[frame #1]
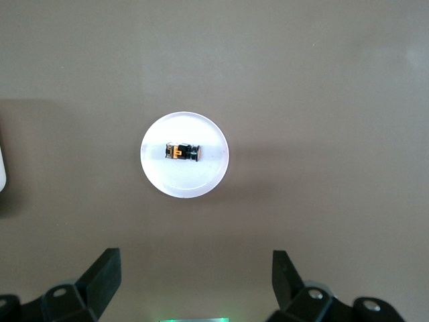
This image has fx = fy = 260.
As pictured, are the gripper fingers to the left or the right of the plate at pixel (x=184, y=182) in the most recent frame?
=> right
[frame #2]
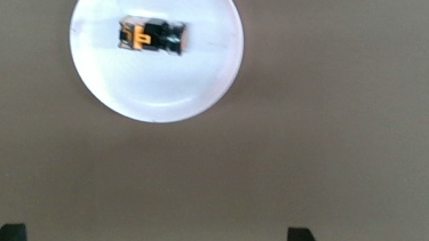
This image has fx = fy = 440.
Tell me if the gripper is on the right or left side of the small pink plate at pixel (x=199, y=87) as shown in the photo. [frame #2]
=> left
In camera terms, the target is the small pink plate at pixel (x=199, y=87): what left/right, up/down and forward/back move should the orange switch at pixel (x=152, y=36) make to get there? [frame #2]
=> right by 4.9cm, then down by 5.4cm, then forward by 5.4cm
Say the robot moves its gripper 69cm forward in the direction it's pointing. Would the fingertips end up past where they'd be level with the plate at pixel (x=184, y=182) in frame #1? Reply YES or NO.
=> YES
